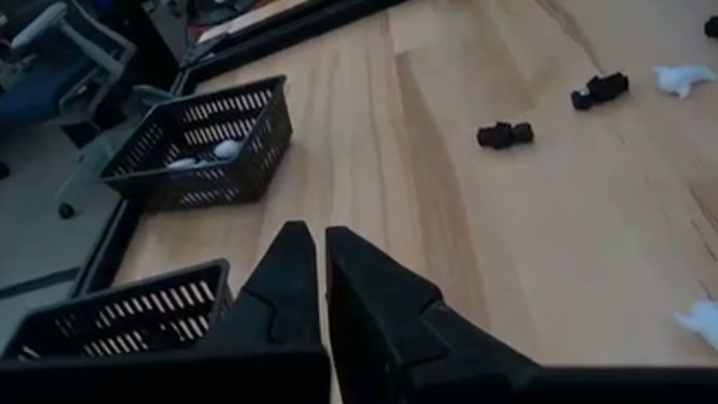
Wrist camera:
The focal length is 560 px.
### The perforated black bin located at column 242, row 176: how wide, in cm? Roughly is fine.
Roughly 17 cm.

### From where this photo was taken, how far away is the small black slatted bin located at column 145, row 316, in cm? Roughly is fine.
Roughly 34 cm.

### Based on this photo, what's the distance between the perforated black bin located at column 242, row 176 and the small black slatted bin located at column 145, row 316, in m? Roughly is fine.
Roughly 0.13 m.

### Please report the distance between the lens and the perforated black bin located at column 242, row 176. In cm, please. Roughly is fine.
Roughly 42 cm.

